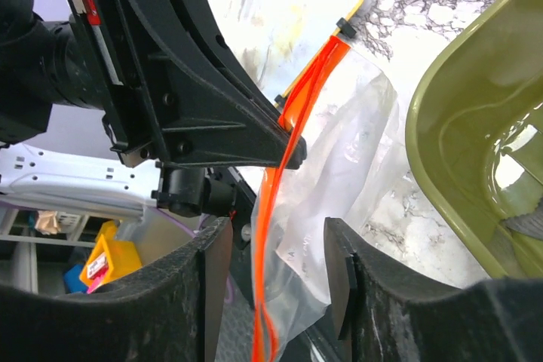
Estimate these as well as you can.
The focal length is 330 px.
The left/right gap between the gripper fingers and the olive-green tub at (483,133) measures 0.181 meters to the right.
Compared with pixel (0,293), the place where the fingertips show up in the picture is higher.
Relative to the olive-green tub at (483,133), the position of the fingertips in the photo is lower.
